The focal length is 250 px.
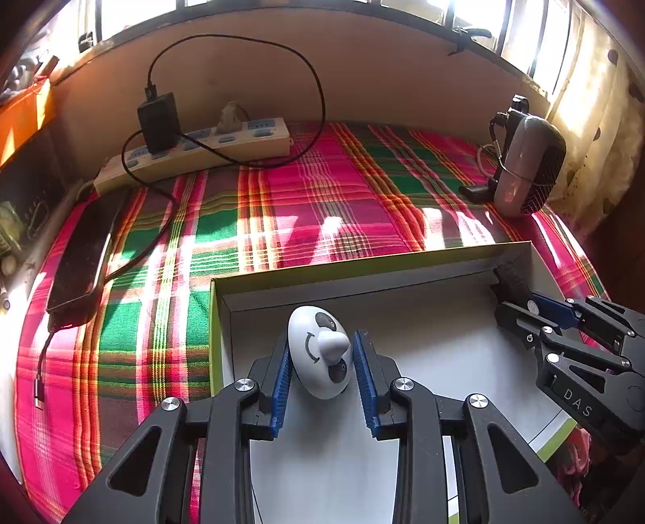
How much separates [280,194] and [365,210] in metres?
0.077

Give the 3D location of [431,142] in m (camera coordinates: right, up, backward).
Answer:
(0.180, 0.216, -0.341)

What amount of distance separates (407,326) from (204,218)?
17.7cm

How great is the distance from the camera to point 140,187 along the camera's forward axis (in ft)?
0.718

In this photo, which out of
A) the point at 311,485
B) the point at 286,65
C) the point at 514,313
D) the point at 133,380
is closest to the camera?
the point at 311,485

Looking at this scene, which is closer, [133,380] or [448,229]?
[133,380]

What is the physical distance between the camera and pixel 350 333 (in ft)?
0.454

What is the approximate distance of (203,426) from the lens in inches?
2.49

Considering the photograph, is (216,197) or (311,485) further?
(216,197)

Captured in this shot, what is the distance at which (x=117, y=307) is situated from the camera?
13.3cm

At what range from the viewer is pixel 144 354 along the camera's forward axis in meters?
0.118

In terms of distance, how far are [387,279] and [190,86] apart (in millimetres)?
363

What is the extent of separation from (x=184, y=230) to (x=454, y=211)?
254mm

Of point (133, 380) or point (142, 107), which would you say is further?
point (142, 107)

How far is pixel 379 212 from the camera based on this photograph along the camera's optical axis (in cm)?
21.0

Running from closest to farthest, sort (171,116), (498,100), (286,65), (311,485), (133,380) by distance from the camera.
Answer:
(311,485)
(133,380)
(171,116)
(286,65)
(498,100)

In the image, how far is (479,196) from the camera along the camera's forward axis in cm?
24.4

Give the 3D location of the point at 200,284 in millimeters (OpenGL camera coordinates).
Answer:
(-81, -7, -151)

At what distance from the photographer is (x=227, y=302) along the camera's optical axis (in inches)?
5.11

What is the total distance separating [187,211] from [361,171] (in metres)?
0.181

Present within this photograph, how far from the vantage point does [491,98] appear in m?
0.321

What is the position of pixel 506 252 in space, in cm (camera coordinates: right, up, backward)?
(14.6, 1.7, -15.7)

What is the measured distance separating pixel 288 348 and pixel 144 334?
0.101 metres
